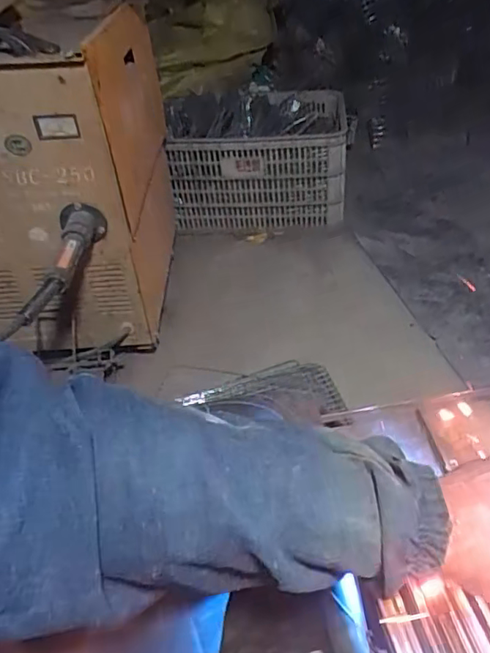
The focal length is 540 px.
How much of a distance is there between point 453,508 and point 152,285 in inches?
40.61

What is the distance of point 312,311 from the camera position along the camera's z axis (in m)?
1.604

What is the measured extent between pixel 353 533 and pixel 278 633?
23.5 cm

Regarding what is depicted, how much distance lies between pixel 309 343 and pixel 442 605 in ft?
3.841

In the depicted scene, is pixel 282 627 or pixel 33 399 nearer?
pixel 33 399

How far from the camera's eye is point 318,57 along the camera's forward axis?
2.560m

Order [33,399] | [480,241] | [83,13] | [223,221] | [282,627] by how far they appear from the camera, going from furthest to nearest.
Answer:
[223,221] → [480,241] → [83,13] → [282,627] → [33,399]

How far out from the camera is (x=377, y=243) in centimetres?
160.1

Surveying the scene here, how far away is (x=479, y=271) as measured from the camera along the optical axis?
58.15 inches

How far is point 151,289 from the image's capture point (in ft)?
4.108

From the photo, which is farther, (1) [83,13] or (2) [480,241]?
(2) [480,241]

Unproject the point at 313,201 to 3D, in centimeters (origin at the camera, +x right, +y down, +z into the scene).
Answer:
(21.7, -39.2, 167.8)

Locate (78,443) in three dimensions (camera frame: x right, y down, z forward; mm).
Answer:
(-83, 58, 279)

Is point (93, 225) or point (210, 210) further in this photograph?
point (210, 210)

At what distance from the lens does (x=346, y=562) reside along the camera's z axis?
0.303m

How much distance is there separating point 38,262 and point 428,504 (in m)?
0.966

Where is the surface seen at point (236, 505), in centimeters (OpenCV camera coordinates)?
(-0.4, 9.4, 29.0)

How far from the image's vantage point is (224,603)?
430 millimetres

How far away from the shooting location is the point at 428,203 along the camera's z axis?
6.100ft

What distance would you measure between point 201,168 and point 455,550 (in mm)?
1528

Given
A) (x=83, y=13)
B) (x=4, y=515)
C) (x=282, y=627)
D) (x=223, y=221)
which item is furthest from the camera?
(x=223, y=221)

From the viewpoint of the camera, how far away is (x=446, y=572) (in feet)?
1.012

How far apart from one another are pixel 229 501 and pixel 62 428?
0.306ft
